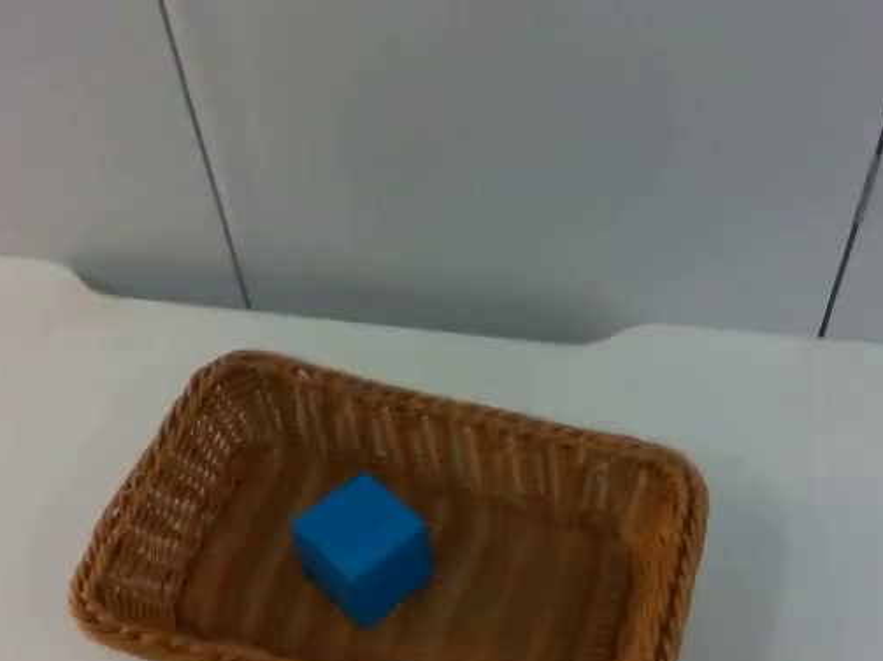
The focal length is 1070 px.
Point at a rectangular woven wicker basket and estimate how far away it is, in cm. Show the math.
Pixel: (646, 581)
Edges: (132, 469), (681, 638)
Span in pixels = √((681 − 132)² + (638 − 469)²) = 574 px
Actual span ≈ 30.3 cm
Depth = focal length × actual span / span in pixels = 1070 × 30.3 / 574 = 56.5 cm
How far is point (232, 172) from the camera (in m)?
0.694
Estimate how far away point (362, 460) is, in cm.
63.5
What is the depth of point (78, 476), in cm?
66.3
